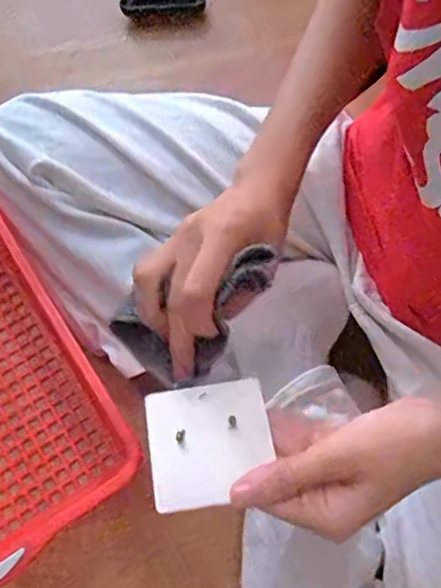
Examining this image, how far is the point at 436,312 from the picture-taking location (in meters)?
0.455

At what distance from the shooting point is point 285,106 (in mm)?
418

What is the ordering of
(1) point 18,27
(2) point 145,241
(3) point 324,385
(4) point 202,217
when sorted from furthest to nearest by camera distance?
(1) point 18,27 > (2) point 145,241 > (3) point 324,385 > (4) point 202,217

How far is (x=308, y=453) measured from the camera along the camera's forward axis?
31.0 centimetres

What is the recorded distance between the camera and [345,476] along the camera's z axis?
0.306 m

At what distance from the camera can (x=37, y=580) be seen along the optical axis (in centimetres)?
49.6

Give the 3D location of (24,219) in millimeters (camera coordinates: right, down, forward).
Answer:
(-179, -68, 514)

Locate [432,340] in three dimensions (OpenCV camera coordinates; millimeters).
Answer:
(163, 36, 449)

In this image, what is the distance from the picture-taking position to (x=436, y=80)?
29.1 cm

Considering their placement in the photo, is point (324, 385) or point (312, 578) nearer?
point (312, 578)

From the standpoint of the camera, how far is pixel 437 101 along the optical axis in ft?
0.979

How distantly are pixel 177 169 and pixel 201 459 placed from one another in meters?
0.286

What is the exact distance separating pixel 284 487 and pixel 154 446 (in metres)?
0.076

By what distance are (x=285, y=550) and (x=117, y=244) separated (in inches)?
11.21

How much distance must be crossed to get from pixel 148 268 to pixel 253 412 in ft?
0.347

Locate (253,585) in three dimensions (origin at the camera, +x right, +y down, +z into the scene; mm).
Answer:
(24, 215, 426)

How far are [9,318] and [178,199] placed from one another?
0.233 m

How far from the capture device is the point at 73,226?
0.511m

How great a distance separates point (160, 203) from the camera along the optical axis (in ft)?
1.699

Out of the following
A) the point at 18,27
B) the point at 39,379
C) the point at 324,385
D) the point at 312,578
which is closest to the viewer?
the point at 312,578

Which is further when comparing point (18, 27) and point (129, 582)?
point (18, 27)

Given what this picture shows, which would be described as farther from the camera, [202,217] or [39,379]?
[39,379]

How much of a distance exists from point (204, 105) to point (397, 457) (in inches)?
14.63
